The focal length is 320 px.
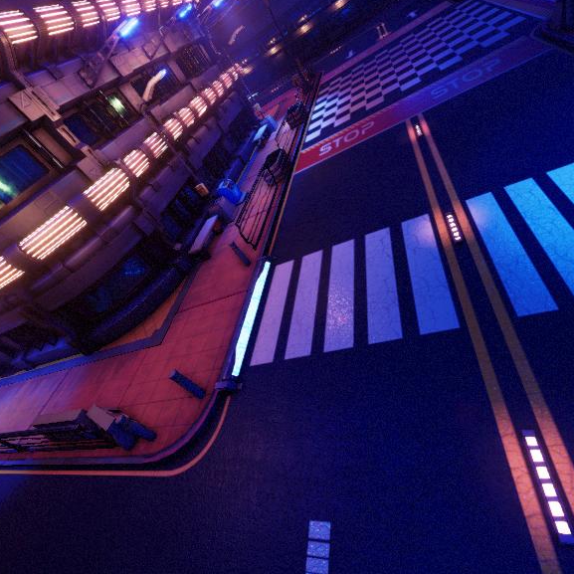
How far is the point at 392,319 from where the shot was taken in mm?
6768

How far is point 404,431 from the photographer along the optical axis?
520 centimetres

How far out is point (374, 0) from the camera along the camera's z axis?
39.0 meters

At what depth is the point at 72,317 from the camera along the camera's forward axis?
40.3ft

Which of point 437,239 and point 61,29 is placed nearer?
point 437,239

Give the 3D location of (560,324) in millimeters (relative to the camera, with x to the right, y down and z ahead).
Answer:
(4319, 592, 5031)

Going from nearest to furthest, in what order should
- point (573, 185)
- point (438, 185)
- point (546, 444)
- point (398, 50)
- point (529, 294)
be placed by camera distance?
point (546, 444)
point (529, 294)
point (573, 185)
point (438, 185)
point (398, 50)

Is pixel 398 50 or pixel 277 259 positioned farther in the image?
pixel 398 50

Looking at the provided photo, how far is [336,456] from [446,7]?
30.1m

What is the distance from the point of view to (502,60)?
12.1 metres

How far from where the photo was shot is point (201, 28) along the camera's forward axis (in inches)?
791

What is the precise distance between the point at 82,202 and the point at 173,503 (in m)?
8.86

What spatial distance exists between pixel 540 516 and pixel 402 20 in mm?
35367

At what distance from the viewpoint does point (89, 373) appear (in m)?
12.1

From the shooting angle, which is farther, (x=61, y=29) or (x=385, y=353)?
(x=61, y=29)

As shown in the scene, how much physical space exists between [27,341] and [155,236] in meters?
7.80

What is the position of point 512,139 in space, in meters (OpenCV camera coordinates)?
(6.21, -4.05, 8.64)

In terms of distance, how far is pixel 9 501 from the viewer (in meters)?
9.60

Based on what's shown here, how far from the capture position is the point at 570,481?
3866 millimetres

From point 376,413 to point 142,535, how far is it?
17.3 ft

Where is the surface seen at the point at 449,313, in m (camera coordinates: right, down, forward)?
(3.14, 0.51, 6.17)

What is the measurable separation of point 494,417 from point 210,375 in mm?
6234

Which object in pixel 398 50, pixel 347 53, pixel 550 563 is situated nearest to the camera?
pixel 550 563
